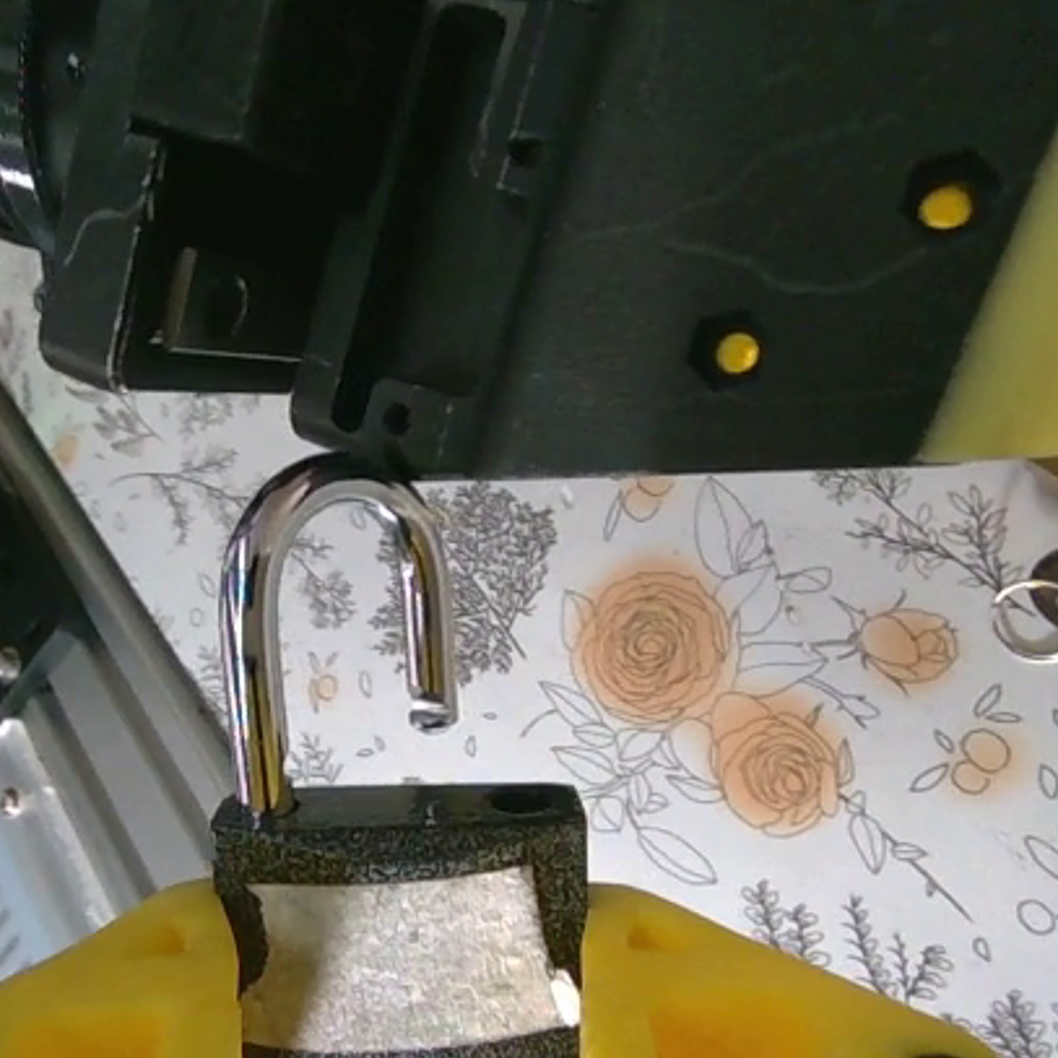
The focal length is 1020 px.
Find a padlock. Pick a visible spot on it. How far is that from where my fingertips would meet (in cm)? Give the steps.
Where the fingertips would meet: at (407, 944), depth: about 9.3 cm
Padlock: at (406, 916), depth: about 8.3 cm
Forward = object depth - fingertip depth = 8.3 - 9.3 = -1.0 cm
Right of the fingertips: about 0.0 cm
Down from the fingertips: about -0.6 cm
Total distance = sqrt(forward^2 + right^2 + down^2) = sqrt((-1.0)^2 + 0.0^2 + (-0.6)^2) = 1.2 cm
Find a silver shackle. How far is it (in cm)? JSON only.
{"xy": [321, 482], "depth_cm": 9.0}
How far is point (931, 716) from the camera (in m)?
0.21
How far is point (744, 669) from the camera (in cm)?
23.6
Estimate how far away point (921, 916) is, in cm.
20.5
